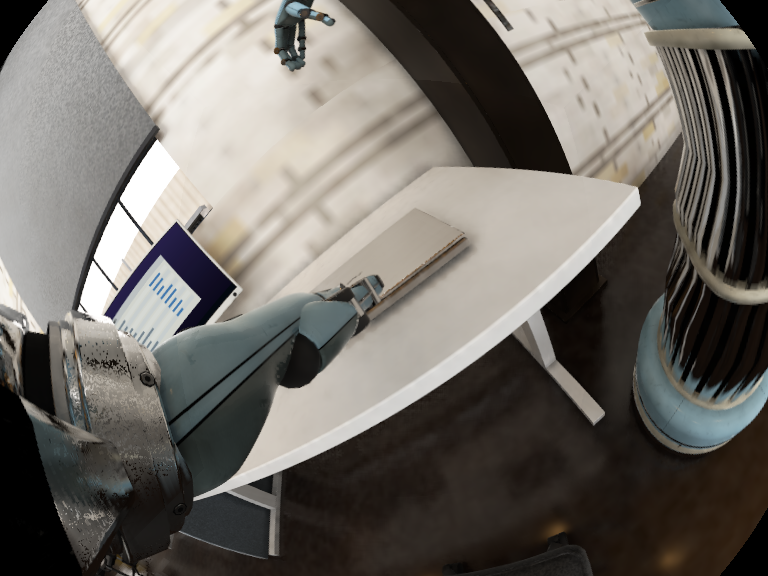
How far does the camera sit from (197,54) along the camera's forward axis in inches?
19.33

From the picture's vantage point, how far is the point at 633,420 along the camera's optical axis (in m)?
0.469

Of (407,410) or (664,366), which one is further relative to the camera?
(407,410)

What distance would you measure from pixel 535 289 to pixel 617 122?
1496mm

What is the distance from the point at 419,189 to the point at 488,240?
440mm

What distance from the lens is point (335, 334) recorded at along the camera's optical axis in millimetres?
118

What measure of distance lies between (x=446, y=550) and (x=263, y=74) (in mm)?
1613

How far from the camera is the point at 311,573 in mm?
628

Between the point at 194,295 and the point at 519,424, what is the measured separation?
112.2cm

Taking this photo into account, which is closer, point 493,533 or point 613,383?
point 493,533

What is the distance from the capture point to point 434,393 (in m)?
1.090

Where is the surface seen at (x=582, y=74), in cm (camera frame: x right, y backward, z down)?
(90.9, -69.1, -97.8)

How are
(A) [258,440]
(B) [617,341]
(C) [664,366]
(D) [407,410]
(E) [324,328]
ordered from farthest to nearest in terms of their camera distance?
(D) [407,410]
(B) [617,341]
(C) [664,366]
(A) [258,440]
(E) [324,328]

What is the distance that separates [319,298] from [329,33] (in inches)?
36.75

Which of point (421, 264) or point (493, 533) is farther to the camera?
point (493, 533)

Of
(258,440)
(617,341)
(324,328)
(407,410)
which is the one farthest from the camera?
(407,410)

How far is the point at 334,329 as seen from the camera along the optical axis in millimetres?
118

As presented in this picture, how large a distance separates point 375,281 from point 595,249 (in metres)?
0.216

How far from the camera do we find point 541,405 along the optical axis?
739mm

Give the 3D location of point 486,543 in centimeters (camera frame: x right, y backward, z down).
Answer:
(30.5, -48.9, 76.1)

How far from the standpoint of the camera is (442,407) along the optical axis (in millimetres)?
1008

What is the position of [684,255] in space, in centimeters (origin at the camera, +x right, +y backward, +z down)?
(53.4, -25.1, -5.8)

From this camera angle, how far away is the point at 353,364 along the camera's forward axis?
0.302 m
